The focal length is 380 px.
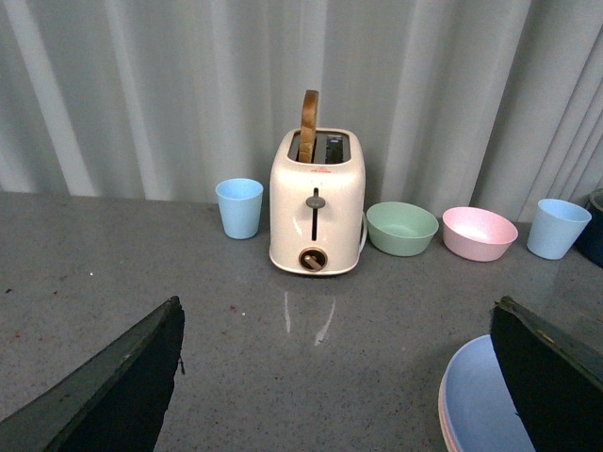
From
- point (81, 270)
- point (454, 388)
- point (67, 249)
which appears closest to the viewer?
point (454, 388)

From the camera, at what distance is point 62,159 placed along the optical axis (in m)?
0.719

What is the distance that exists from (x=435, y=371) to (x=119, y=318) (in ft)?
1.278

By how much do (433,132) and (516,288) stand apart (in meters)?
0.297

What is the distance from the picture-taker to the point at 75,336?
1.471 feet

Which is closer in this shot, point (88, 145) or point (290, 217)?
point (290, 217)

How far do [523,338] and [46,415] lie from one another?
96 mm

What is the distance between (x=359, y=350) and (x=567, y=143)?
508 millimetres

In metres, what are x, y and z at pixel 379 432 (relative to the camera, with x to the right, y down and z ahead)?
(0.074, 0.192, 0.357)

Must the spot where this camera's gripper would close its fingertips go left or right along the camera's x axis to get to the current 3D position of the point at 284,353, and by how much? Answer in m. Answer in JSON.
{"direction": "left", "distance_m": 0.029}

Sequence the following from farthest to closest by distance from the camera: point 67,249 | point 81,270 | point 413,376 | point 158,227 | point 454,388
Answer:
1. point 158,227
2. point 67,249
3. point 81,270
4. point 413,376
5. point 454,388

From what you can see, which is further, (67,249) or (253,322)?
(67,249)

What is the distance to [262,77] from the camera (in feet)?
2.108

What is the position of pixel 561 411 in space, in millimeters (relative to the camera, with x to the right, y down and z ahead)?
(53, 37, 76)

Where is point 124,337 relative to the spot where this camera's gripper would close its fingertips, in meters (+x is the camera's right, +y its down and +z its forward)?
(-0.047, 0.001, -0.021)

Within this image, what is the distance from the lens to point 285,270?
1.874 feet

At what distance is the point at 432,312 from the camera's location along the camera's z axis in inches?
19.80

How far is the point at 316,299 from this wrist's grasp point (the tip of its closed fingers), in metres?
0.423

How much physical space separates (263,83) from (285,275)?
0.336m

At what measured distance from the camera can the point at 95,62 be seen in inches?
25.16

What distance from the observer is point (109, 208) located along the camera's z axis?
0.724 m

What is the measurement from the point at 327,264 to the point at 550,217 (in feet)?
1.213

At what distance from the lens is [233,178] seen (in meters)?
0.706

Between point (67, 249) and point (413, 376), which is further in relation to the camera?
point (67, 249)

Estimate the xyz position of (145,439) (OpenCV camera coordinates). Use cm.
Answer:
(-3.4, 4.5, 8.1)

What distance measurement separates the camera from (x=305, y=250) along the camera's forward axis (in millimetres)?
515

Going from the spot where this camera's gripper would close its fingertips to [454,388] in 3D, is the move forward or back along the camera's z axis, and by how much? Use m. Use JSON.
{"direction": "forward", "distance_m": 0.271}
